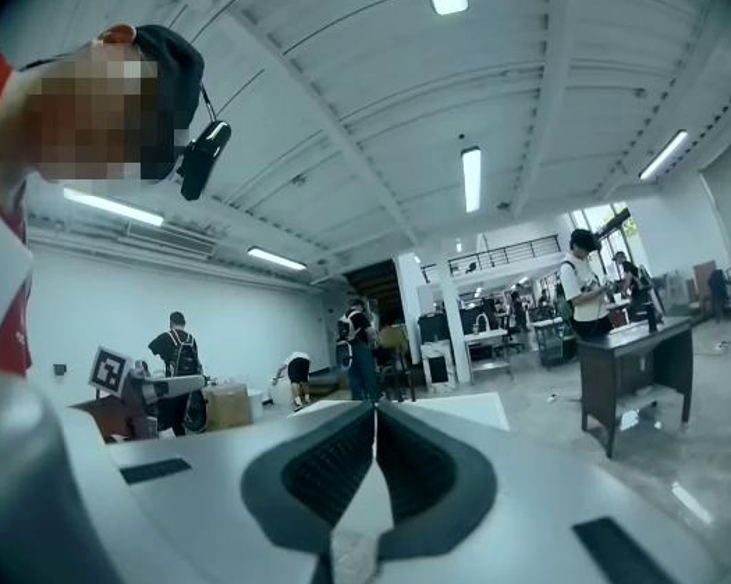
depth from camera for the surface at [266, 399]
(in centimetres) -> about 386.4 centimetres
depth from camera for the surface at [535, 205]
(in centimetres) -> about 304.0 centimetres
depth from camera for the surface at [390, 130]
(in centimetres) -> about 172.4 centimetres
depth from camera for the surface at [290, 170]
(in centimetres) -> about 204.4 centimetres
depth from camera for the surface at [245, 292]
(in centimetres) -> about 404.8 centimetres
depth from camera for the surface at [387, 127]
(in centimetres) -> about 168.4 centimetres
